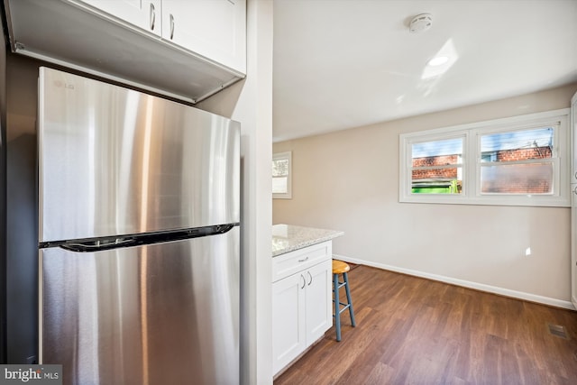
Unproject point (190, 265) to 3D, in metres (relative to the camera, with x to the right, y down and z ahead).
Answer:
(-0.43, 0.32, 1.03)

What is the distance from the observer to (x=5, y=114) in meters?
1.00

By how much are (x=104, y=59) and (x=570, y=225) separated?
14.1ft

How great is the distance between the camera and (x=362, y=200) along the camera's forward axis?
414 centimetres

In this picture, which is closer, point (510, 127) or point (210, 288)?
point (210, 288)

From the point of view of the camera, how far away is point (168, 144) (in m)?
0.96

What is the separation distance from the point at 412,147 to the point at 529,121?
1.28m

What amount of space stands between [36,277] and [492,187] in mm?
4270

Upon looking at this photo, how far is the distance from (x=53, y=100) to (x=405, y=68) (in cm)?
249

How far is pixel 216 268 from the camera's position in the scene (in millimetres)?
1113

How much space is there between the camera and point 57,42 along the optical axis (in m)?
1.00

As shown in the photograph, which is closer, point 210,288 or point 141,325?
point 141,325

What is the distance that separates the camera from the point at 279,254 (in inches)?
60.7

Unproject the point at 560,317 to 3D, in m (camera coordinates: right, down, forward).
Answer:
(2.78, 1.28, 2.40)

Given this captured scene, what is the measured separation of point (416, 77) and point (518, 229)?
2.23 m

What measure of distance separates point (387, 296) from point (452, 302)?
0.71 metres

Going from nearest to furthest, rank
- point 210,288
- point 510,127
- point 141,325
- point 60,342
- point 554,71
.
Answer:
point 60,342, point 141,325, point 210,288, point 554,71, point 510,127

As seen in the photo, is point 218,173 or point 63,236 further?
point 218,173

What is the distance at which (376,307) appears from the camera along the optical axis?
2633 millimetres

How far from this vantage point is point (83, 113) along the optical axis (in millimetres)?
764

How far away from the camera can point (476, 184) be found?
311 cm

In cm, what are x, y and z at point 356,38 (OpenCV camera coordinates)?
(51, -115, 176)

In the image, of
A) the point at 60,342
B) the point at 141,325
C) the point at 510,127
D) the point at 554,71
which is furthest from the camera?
the point at 510,127
